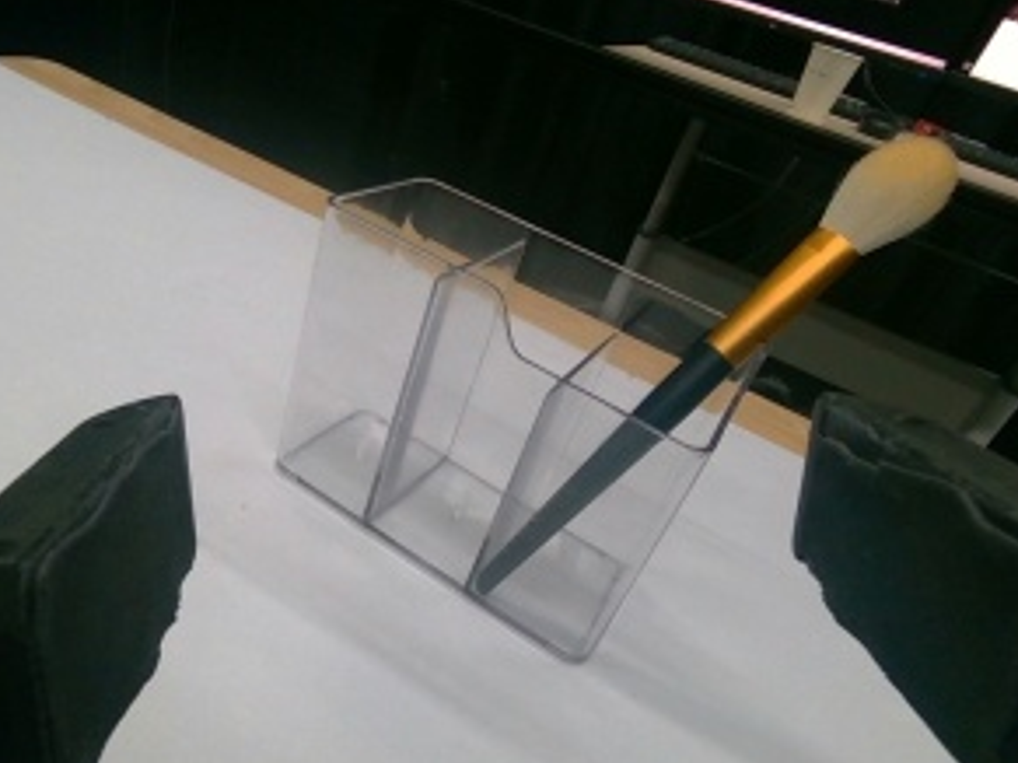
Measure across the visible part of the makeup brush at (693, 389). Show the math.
Real size ≈ 16.9 cm
Edges: (515, 568), (943, 140)
Apparent size = √((943 − 515)² + (568 − 140)²) = 605 px
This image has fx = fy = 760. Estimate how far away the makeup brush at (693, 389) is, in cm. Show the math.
Depth = focal length × real size ÷ apparent size = 760 × 16.9 ÷ 605 = 21.2 cm
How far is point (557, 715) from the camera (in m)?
0.223
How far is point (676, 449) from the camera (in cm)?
19.2
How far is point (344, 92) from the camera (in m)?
1.582
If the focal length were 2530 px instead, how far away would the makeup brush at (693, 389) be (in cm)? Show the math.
Depth = focal length × real size ÷ apparent size = 2530 × 16.9 ÷ 605 = 70.7 cm
